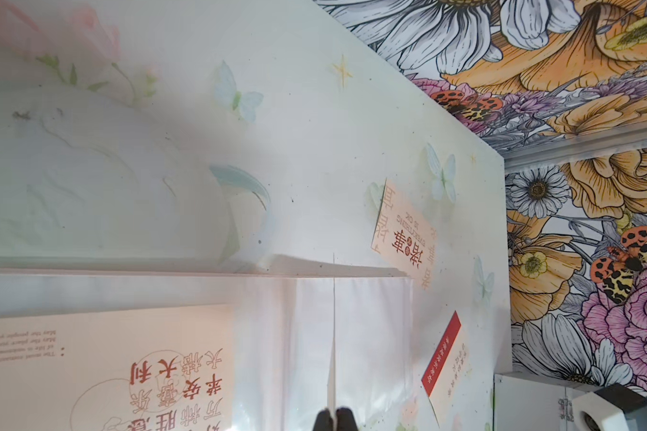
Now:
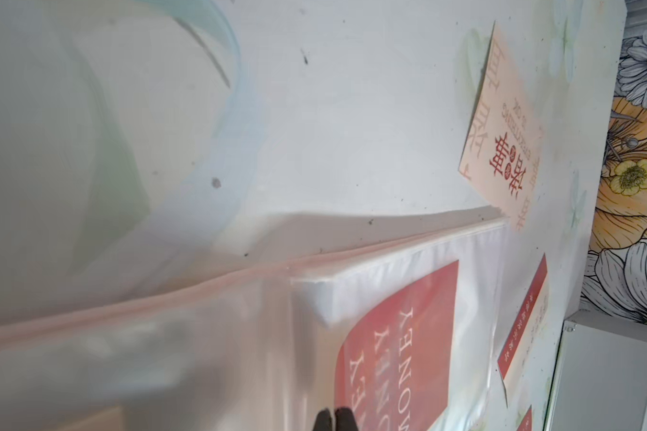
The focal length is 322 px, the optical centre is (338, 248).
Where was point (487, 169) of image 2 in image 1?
[391, 248]
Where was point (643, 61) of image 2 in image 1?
[523, 188]
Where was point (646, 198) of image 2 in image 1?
[544, 280]
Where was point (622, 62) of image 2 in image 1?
[511, 188]
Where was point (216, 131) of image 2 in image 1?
[259, 224]
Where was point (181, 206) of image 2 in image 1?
[247, 248]
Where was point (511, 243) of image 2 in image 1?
[419, 295]
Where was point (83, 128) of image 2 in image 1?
[224, 222]
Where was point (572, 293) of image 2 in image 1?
[500, 353]
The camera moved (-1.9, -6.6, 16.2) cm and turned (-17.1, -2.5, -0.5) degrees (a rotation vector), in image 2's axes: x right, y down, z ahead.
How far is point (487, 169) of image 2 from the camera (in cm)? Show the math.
Match in image 1: (391, 248)
Lens distortion: small
Without the rotation = (391, 248) rotated by (17.1, 2.5, 0.5) degrees = (409, 149)
Shift in x = 409 - 487 = -78 px
Pixels from centre = 409 - 338 = 71 px
Depth = (focal length * move right - pixels from centre * move ahead) / shift = (322 * (-1.9) - 71 * 16.2) / (-78) = (-611.8 - 1150.2) / (-78) = -1762 / (-78) = 22.6 cm
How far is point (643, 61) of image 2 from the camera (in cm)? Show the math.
Match in image 1: (523, 188)
Lens distortion: small, but non-square pixels can throw off triangulation
Depth ≈ 53.8 cm
